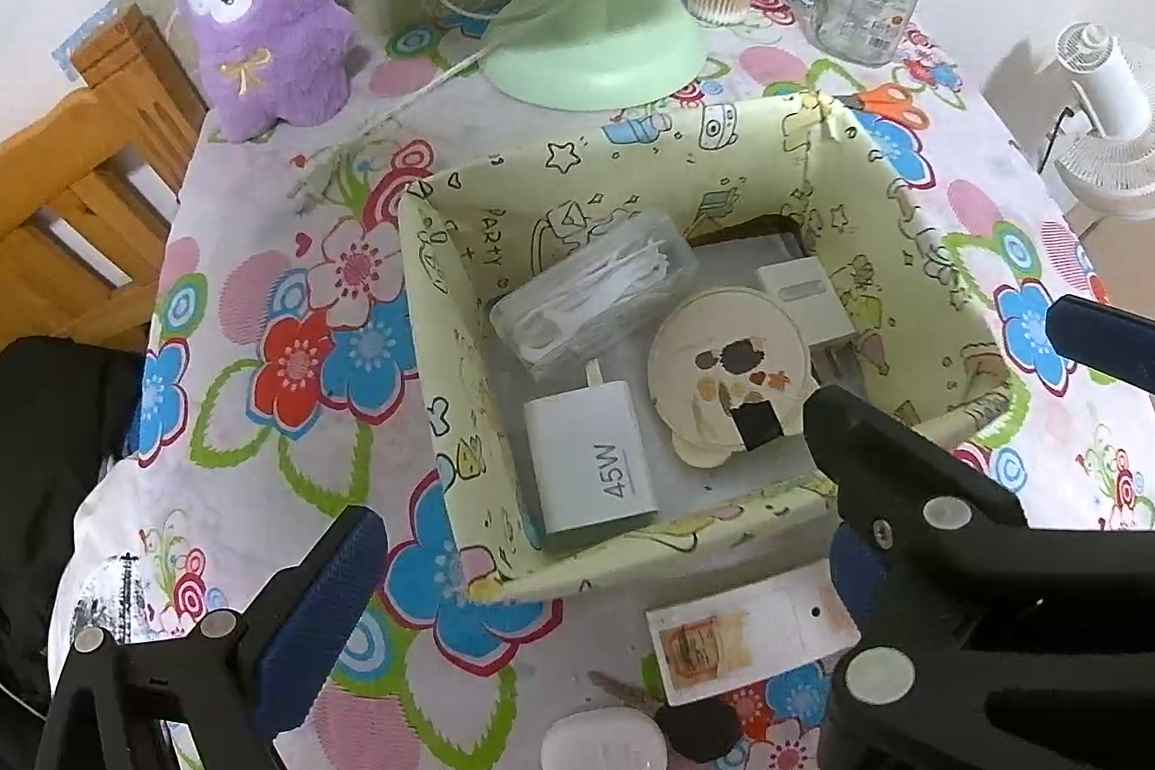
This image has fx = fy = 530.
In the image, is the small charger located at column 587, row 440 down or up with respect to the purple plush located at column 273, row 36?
down
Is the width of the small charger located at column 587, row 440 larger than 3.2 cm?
yep
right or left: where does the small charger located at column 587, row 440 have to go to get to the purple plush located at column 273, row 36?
left
